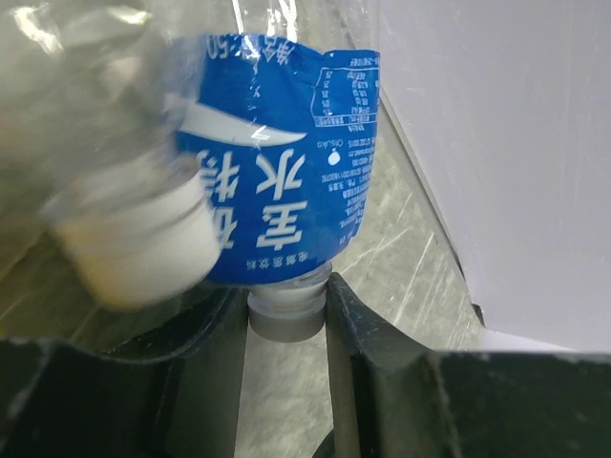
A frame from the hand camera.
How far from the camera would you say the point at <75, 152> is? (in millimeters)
Approximately 99 mm.

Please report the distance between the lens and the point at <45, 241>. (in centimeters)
Depth: 9.6 cm.

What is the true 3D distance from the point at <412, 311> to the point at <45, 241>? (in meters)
Around 0.282 m.

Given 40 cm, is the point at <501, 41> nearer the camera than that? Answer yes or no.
Yes.

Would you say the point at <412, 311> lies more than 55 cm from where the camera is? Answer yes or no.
No.

